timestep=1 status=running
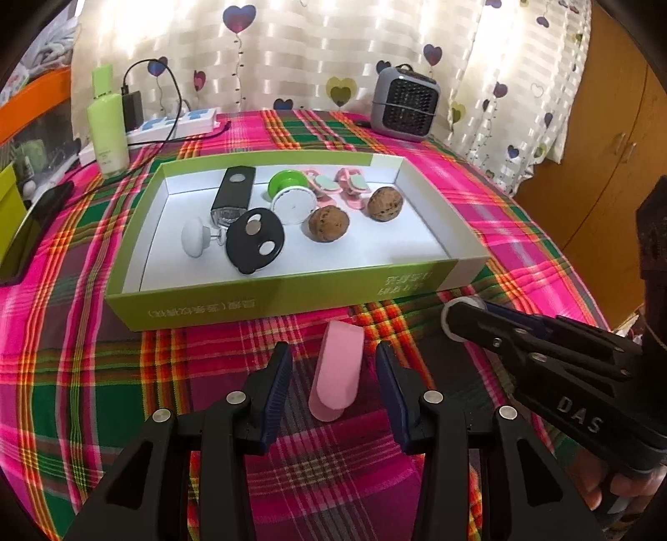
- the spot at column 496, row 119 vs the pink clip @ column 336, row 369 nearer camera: pink clip @ column 336, row 369
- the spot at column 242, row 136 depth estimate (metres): 0.304
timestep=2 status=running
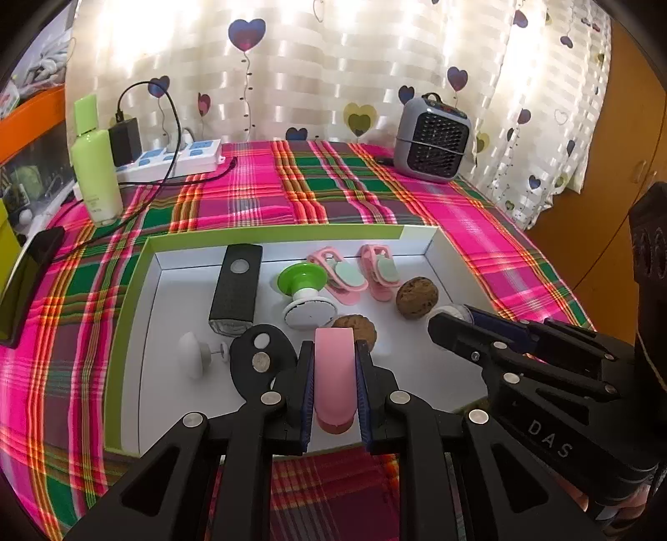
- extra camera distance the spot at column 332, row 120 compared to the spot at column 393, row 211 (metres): 0.165
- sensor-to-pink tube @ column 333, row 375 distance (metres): 0.101
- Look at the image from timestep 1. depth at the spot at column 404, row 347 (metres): 0.143
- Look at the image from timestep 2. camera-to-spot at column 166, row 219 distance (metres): 0.218
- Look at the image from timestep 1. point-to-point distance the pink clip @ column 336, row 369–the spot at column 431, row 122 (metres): 0.448
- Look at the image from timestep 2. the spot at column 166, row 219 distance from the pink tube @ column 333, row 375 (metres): 0.232
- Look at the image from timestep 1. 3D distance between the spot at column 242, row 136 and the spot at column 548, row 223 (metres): 1.055
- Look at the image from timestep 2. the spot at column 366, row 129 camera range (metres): 0.456
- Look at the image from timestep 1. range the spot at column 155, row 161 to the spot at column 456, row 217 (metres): 0.342
